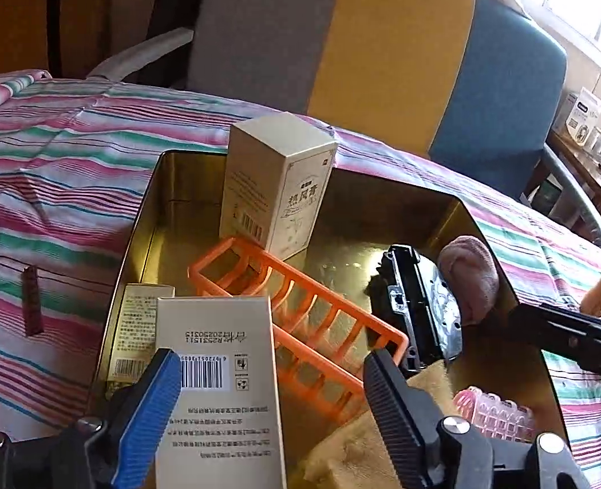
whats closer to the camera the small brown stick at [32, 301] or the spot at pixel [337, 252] small brown stick at [32, 301]
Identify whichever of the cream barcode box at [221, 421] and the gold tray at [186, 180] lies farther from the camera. gold tray
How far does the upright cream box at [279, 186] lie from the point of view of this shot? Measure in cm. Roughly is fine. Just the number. 20
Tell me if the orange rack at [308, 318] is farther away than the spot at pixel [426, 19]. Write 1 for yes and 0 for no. 0
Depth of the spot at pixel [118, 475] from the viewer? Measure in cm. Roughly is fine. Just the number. 6
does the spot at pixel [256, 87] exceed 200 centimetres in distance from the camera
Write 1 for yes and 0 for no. 0
